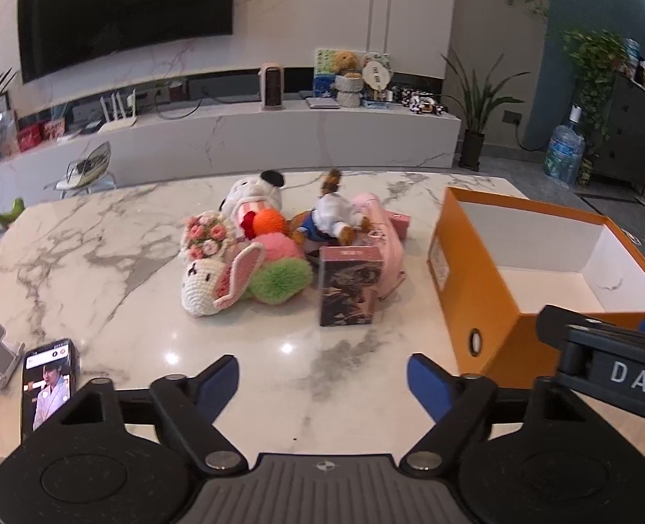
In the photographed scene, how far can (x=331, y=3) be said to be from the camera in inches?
56.17

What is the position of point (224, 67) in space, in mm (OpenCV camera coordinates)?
(-512, -1029, 1553)

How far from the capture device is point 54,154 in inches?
52.09

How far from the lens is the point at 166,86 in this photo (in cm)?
153.0

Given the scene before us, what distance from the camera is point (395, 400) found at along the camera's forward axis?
0.300 metres

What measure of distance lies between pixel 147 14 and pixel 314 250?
5.434 ft

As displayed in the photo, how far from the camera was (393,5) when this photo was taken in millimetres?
1471

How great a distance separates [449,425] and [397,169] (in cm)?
188.2

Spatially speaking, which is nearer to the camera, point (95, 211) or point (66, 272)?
point (66, 272)

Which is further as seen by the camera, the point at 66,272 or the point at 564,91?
the point at 564,91

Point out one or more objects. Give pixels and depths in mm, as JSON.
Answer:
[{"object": "pink bag", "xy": [383, 234], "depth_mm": 377}, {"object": "phone", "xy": [50, 383], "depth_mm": 261}, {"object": "small bear doll", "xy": [337, 216], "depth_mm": 363}, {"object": "open orange box", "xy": [498, 344], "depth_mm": 252}, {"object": "crochet bunny", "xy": [213, 280], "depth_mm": 347}, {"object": "marble table", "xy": [93, 266], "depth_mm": 430}]

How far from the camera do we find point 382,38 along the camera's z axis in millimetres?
1589

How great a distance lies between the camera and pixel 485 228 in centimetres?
42.4

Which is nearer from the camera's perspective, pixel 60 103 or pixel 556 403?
pixel 556 403

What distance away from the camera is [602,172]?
2024 millimetres

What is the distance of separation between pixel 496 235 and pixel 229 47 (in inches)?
65.78

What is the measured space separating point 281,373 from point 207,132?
1.483m

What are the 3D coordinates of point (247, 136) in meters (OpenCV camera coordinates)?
(-0.362, -0.610, 1.559)
